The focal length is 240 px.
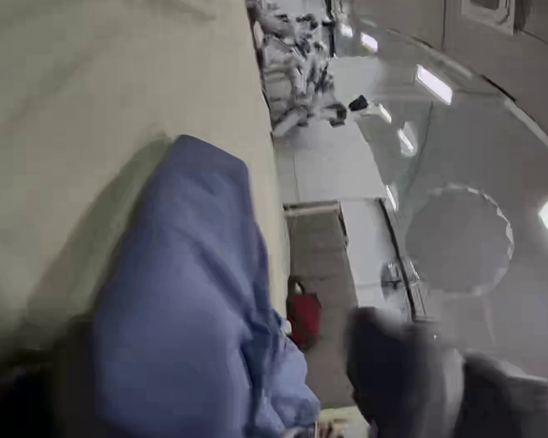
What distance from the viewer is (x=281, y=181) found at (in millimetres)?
3252

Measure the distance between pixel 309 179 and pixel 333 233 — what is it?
6.366ft

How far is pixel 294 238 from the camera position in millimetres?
1386

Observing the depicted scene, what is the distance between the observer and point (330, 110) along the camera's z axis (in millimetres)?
2339

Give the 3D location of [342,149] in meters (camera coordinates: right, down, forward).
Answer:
(1.067, -1.050, 3.451)

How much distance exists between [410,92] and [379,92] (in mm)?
966

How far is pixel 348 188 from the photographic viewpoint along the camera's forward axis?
311.9 centimetres

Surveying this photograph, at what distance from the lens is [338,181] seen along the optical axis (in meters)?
3.189

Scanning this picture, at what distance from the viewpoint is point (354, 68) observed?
194.02 inches

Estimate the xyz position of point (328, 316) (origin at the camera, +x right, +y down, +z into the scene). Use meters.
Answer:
(0.267, 0.473, 1.073)

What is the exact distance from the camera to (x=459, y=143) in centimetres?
455.7

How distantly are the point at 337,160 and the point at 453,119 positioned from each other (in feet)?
13.602

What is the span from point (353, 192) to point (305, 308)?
2.400 meters

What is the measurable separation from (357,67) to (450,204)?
5055 millimetres

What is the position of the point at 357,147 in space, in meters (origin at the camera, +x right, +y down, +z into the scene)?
(1.320, -1.087, 3.455)

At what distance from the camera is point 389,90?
206.73 inches

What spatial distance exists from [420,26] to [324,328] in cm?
774.1

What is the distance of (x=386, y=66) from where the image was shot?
4.810m
